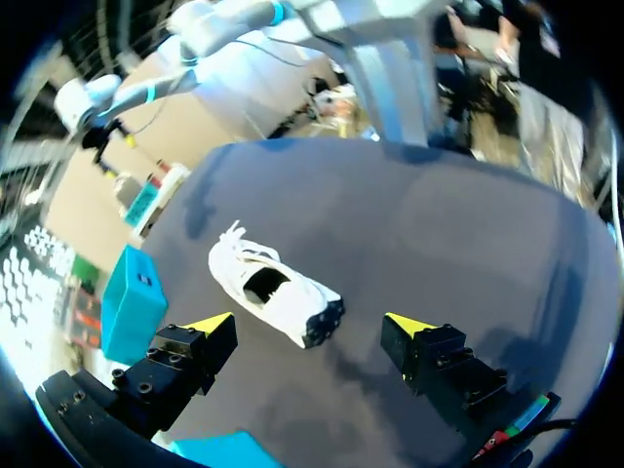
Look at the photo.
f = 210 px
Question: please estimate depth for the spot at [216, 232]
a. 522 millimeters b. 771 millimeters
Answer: a. 522 millimeters

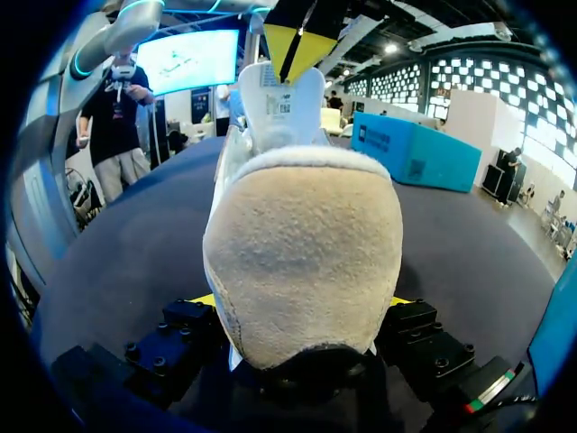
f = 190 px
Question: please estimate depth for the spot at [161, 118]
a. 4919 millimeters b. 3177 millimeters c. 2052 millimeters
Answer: c. 2052 millimeters

